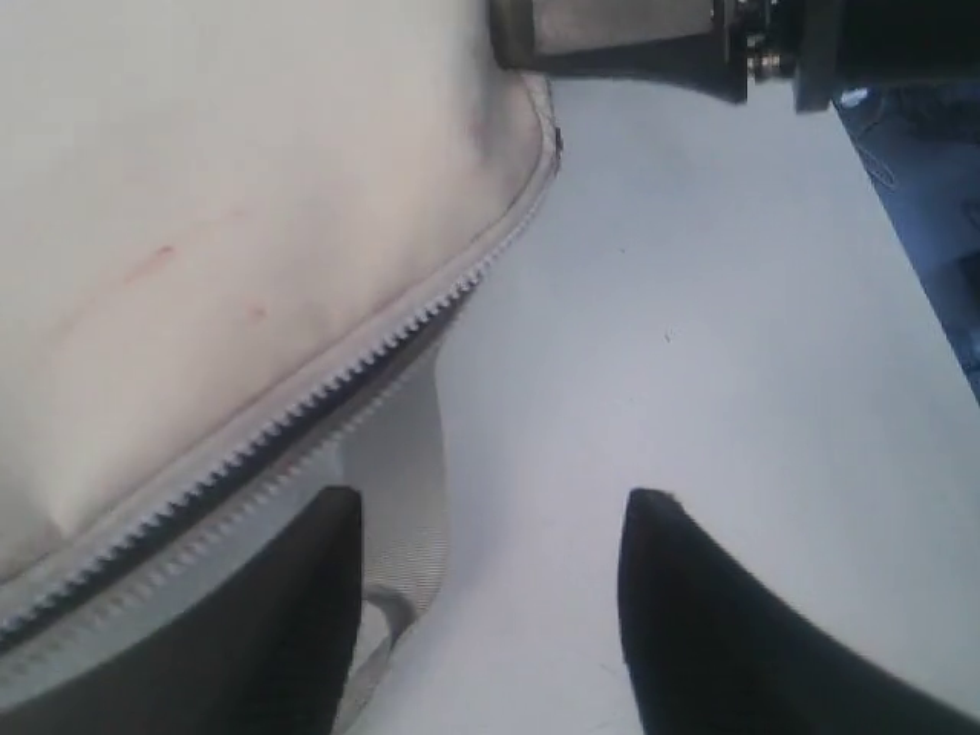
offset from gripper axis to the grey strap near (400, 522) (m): left: 0.036, down: 0.104
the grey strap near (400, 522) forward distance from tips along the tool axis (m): 0.153
